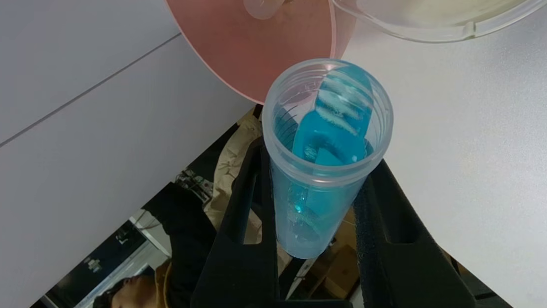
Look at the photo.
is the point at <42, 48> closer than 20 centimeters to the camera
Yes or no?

no

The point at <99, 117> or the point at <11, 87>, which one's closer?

the point at <11, 87>

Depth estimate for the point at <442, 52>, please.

21 centimeters

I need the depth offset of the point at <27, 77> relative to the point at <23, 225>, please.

-12 centimeters

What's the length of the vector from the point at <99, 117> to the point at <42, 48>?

12 centimeters

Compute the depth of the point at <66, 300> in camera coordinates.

302 centimeters

